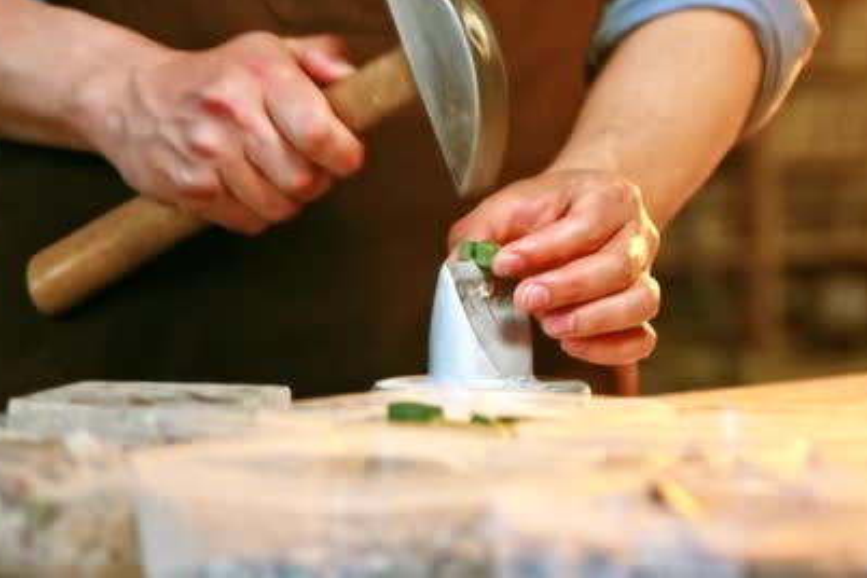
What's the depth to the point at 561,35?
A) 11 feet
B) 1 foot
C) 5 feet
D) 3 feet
C)
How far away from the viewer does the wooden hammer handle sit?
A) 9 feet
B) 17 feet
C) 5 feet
C)
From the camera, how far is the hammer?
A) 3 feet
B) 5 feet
B)
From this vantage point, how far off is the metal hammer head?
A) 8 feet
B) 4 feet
B)
